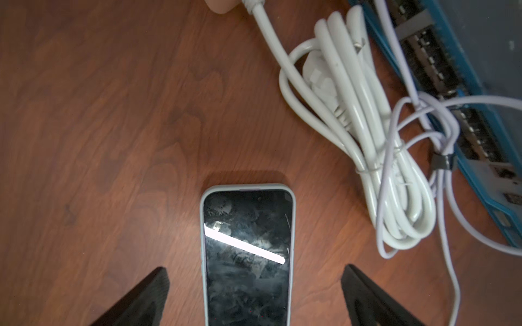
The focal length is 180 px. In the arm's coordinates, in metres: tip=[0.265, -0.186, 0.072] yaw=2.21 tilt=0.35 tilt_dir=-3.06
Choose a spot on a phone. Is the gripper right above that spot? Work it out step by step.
Phone: pixel (247, 214)
Going straight down, the gripper lands at: (245, 223)
Error right in the picture ≈ 0.002 m
Error up in the picture ≈ 0.006 m
Picture right, in the arm's axes = (cos(yaw), sin(yaw)) = (cos(2.21), sin(2.21)) = (-0.597, 0.803)
Picture up, in the arm's axes = (-sin(yaw), cos(yaw)) = (-0.803, -0.597)
Move = error right · picture right + error up · picture up = 0.002 · (-0.597, 0.803) + 0.006 · (-0.803, -0.597) = (-0.006, -0.002) m
New position = tip + move = (0.265, -0.186) + (-0.006, -0.002) = (0.259, -0.188) m
Length of the move = √((-0.006)² + (-0.002)²) = 0.006 m
Lined up (within 0.02 m)? 0.006 < 0.02, so yes
